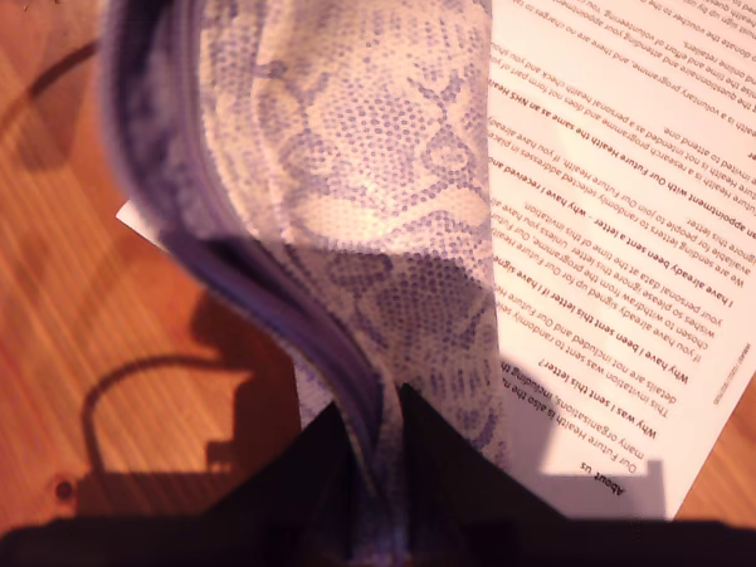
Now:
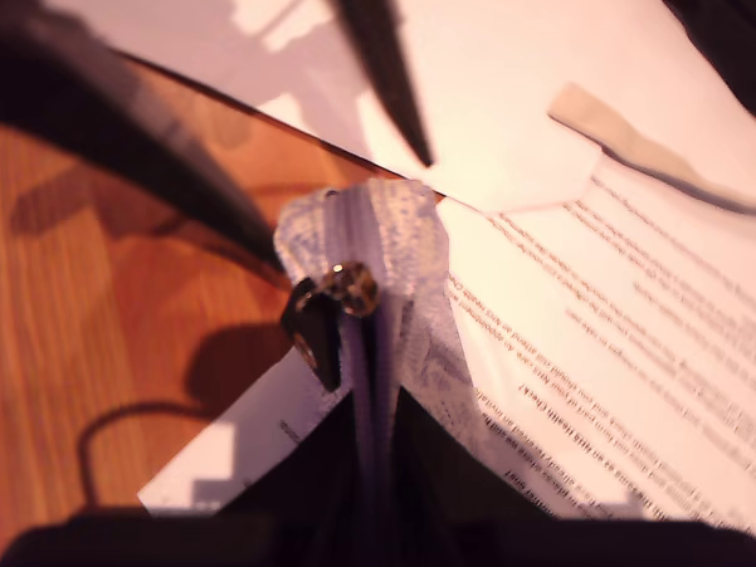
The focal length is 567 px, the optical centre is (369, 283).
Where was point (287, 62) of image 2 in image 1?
out of view
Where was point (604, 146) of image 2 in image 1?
out of view
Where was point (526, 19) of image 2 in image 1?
out of view
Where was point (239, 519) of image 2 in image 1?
on the gripper
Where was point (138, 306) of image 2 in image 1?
[68, 126]
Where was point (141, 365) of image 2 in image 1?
[88, 178]
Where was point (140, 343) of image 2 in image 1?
[81, 160]
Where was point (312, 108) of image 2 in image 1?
out of view
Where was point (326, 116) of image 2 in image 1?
out of view
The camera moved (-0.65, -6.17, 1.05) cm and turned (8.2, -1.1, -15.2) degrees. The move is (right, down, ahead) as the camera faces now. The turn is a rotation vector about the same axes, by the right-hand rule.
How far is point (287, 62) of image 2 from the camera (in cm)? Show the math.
Match in image 1: out of view, so can't triangulate
Depth by eye ≈ 24.5 cm
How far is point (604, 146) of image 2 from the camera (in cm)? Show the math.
Match in image 1: out of view, so can't triangulate
Depth by eye ≈ 23.0 cm
